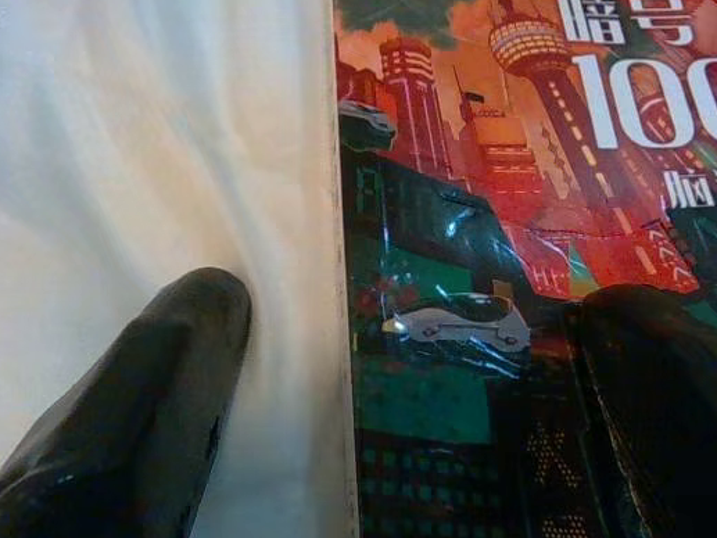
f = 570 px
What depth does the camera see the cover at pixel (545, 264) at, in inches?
4.2 in

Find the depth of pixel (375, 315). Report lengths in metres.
0.102 m

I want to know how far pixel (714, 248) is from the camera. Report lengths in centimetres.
10.8 cm

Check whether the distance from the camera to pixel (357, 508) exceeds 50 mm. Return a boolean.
true

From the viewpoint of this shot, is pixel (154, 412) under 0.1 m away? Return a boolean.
true

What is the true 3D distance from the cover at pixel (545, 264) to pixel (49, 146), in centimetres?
10.2 cm

